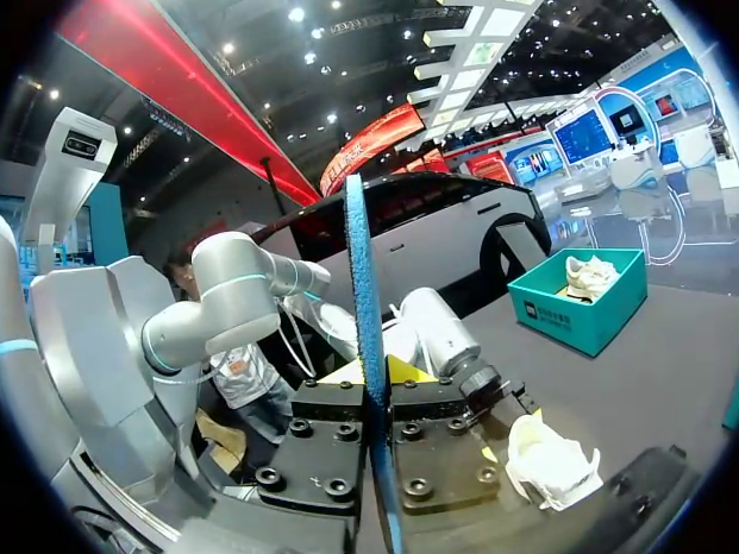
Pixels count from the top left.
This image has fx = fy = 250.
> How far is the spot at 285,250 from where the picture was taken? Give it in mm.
roughly 2698 millimeters
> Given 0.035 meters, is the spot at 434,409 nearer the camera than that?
nope
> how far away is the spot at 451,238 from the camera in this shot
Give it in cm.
roughly 263.3 centimeters
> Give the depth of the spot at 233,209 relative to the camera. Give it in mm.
roughly 5860 millimeters
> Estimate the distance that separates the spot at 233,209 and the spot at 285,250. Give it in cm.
roughly 439.1 centimeters
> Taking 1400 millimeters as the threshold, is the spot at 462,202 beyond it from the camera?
yep
